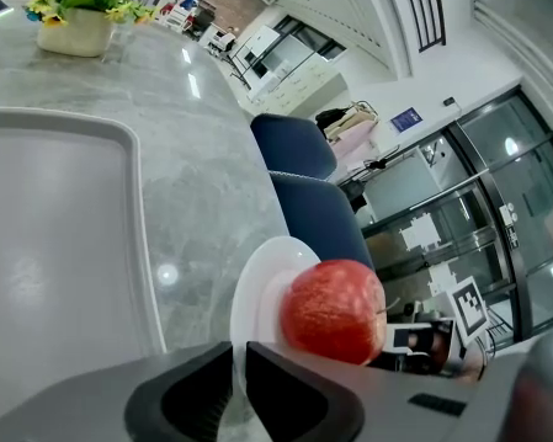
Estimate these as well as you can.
[request] Give the depth of pixel (386, 217) relative to the camera. Give it in inches.
[reply] 118.5 inches
[request] is pixel (397, 276) further away than 240 inches from cam
Yes or no?
[reply] no
[request] Distance of pixel (262, 129) from the lens (inches)?
[reply] 27.9 inches
[request] the depth at pixel (212, 185) (inches)?
[reply] 9.2 inches
[request] Could you estimate how much farther pixel (339, 323) is from the camera than pixel (99, 305) (inches)?
[reply] 1.7 inches
[request] How far off is pixel (78, 285) from whoever took this picture (inches)?
[reply] 2.7 inches
[request] Distance between pixel (339, 323) and pixel (212, 185) please
Give it in inches.
[reply] 8.2 inches
[request] What is the direct line distance between pixel (386, 217) and pixel (397, 276) (inches)?
[reply] 39.1 inches
